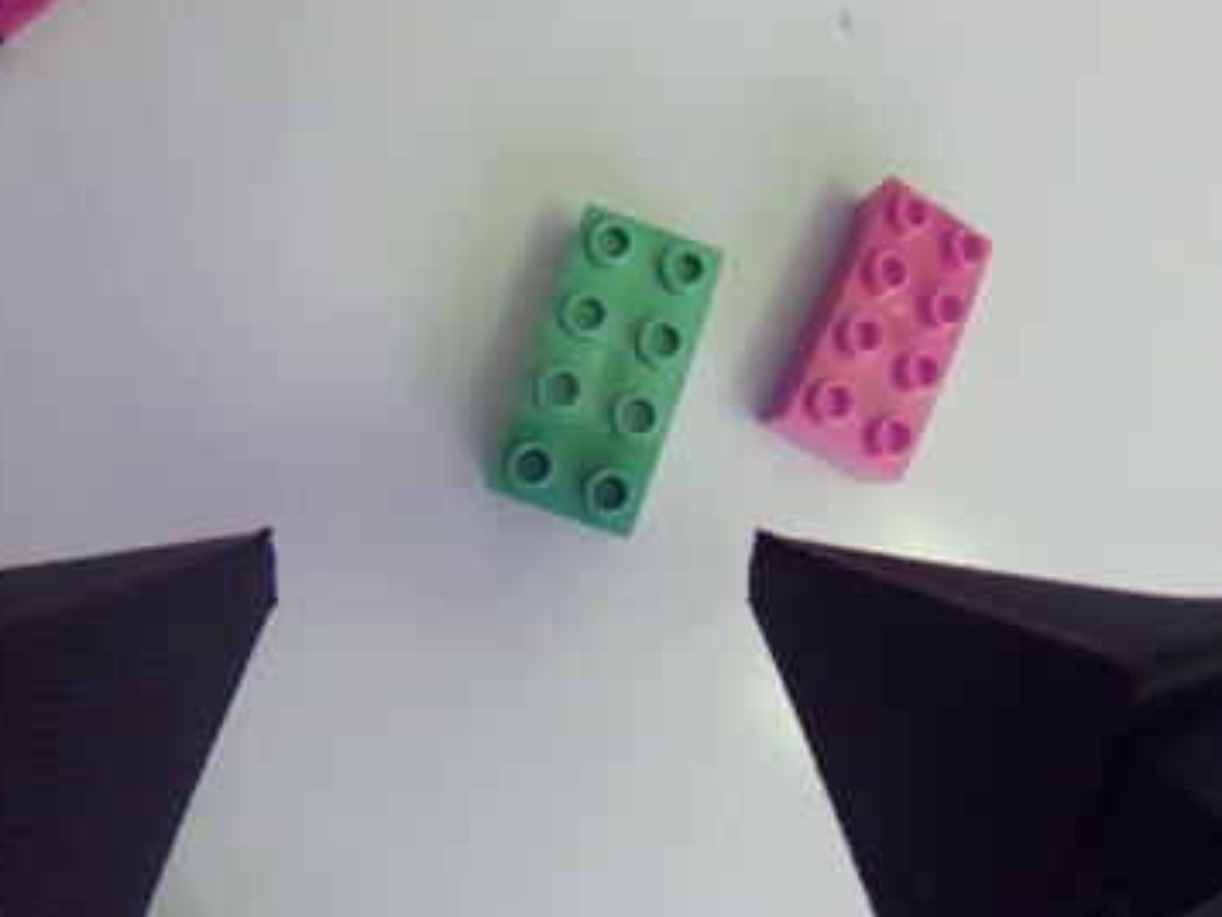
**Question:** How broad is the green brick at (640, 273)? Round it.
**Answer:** I'd estimate 3 centimeters.

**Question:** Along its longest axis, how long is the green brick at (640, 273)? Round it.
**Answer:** Best guess, 6 centimeters.

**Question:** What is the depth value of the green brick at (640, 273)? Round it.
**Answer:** About 16 centimeters.

